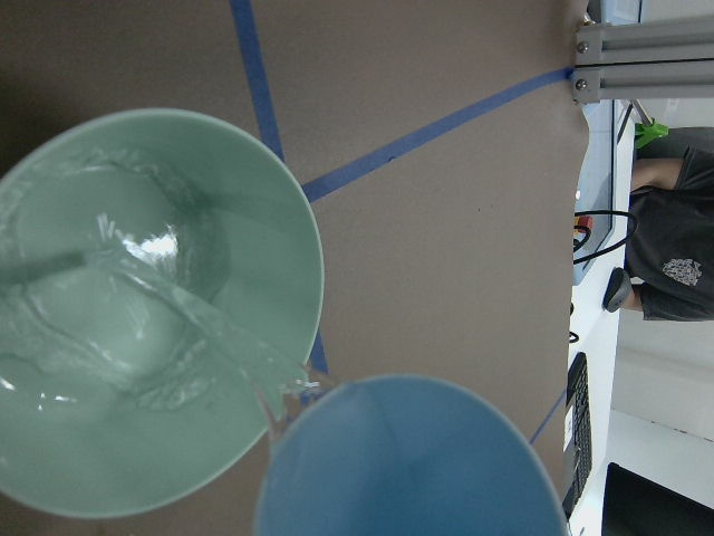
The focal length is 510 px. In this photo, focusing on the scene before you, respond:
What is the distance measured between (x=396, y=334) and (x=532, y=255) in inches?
8.63

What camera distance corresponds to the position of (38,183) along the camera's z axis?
15.4 cm

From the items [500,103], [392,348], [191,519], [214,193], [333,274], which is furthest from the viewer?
[500,103]

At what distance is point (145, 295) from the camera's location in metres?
0.187

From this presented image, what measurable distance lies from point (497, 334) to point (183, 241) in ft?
1.084

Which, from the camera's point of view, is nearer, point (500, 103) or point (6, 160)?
point (6, 160)

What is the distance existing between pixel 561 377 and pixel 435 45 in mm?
473

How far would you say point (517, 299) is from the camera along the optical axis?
476 mm

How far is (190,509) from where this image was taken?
0.225 meters

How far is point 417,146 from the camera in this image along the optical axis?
31.0 cm

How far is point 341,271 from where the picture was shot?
0.907ft

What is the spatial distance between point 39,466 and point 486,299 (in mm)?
344

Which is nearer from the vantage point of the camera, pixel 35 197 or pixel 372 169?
pixel 35 197

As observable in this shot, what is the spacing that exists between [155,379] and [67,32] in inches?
4.76

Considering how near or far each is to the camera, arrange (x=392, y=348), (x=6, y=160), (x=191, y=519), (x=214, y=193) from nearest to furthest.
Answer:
(x=6, y=160)
(x=214, y=193)
(x=191, y=519)
(x=392, y=348)

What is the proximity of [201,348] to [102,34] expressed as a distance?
0.117 meters

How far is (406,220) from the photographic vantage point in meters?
0.315

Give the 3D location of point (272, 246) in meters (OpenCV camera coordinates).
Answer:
(-0.032, -0.008, 0.196)

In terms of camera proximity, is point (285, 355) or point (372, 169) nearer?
point (285, 355)

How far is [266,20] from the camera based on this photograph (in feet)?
0.693

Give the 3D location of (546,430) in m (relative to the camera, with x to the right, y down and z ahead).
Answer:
(0.230, 0.200, 0.626)

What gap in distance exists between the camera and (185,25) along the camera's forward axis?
185 millimetres

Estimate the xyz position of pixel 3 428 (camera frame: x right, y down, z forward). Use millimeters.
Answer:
(-103, 47, 149)
